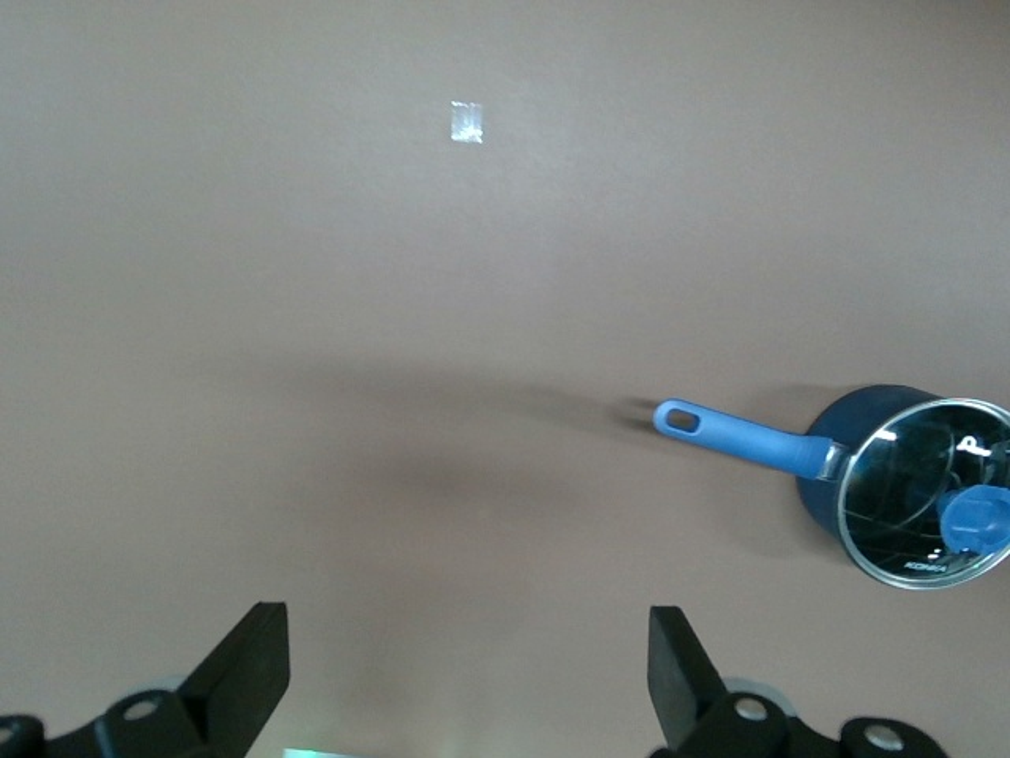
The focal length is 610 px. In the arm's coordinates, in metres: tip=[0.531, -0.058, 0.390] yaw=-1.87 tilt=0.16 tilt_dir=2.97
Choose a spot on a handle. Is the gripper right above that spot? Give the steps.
Handle: pixel (800, 457)
Spot straight below the gripper: (488, 345)
Error right in the picture ~ 0.254 m
Error up in the picture ~ -0.084 m
Picture right, in the arm's axes = (cos(yaw), sin(yaw)) = (cos(-1.87), sin(-1.87)) = (-0.295, -0.956)
Picture up, in the arm's axes = (-sin(yaw), cos(yaw)) = (0.956, -0.295)
Move = error right * picture right + error up * picture up = 0.254 * (-0.295, -0.956) + (-0.084) * (0.956, -0.295) = (-0.155, -0.218) m
Target = tip + move = (0.531, -0.058) + (-0.155, -0.218) = (0.376, -0.276) m
Distance to move = sqrt((-0.155)**2 + (-0.218)**2) = 0.267 m
Lined up (within 0.02 m)? 0.267 >= 0.02, so no
